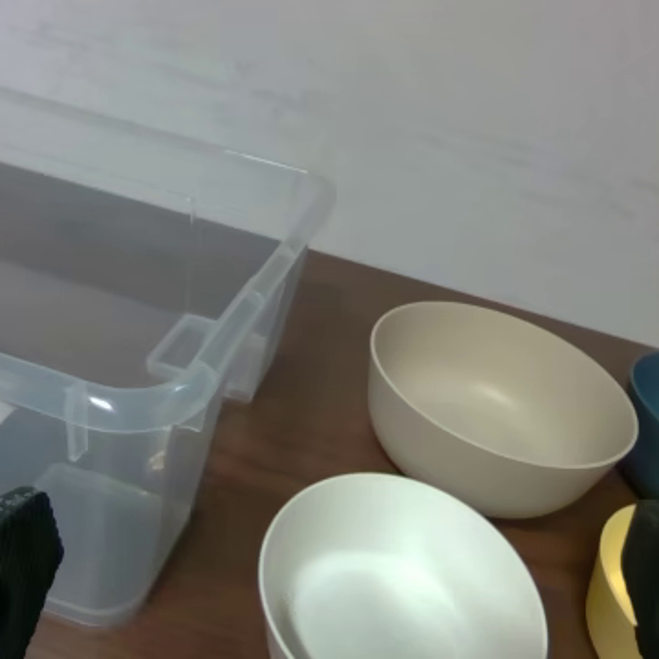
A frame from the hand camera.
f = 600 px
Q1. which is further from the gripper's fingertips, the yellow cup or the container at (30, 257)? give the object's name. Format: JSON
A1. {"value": "container"}

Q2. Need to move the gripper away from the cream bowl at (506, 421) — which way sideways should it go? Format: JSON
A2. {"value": "left"}

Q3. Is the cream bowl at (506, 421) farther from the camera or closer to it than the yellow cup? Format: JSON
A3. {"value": "farther"}

